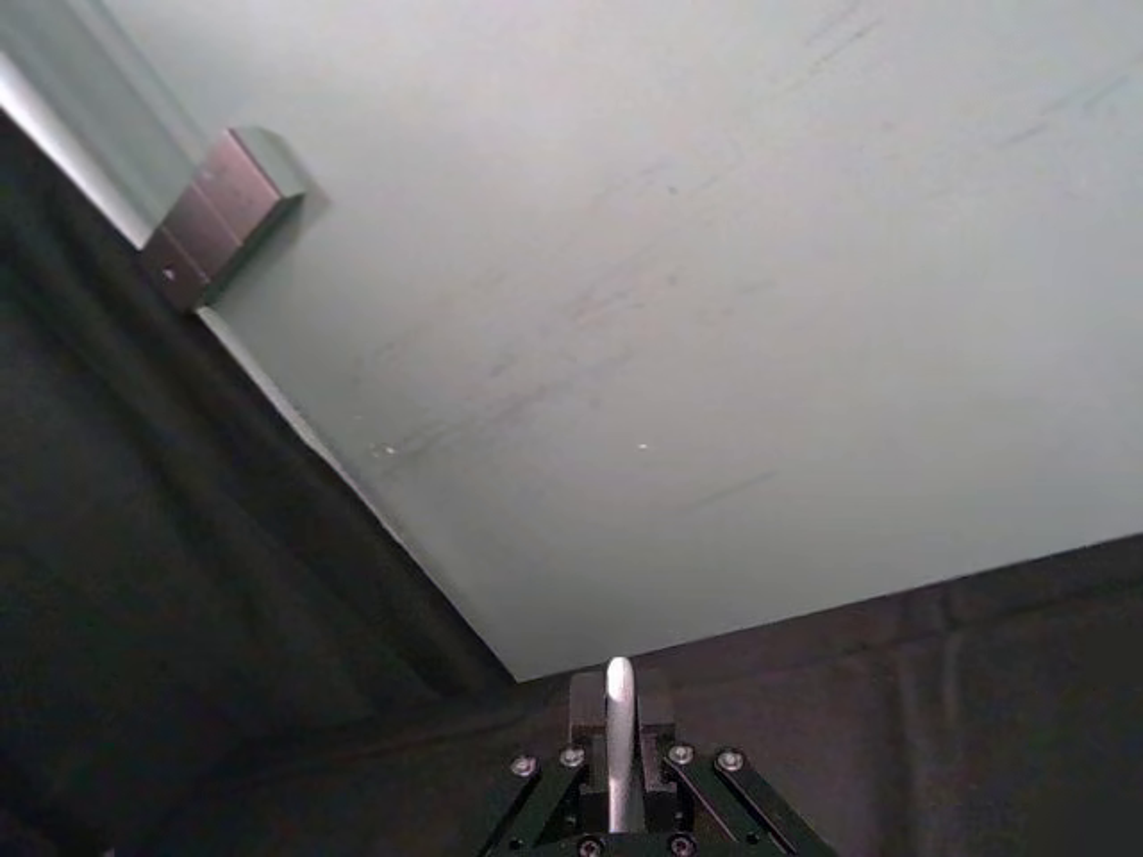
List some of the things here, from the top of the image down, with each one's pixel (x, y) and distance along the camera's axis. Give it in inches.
1. brown metal block: [247, 181]; 29.7 in
2. black curtain: [184, 582]; 34.3 in

